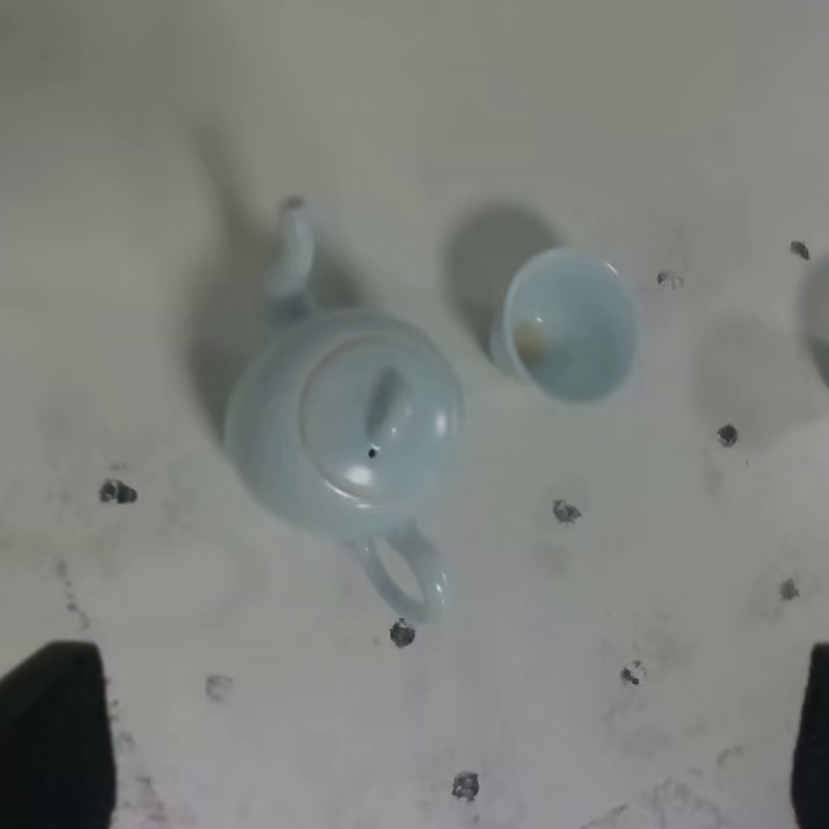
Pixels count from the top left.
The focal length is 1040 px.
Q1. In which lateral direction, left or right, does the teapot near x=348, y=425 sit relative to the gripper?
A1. left

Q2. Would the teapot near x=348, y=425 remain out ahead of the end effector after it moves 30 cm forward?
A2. no

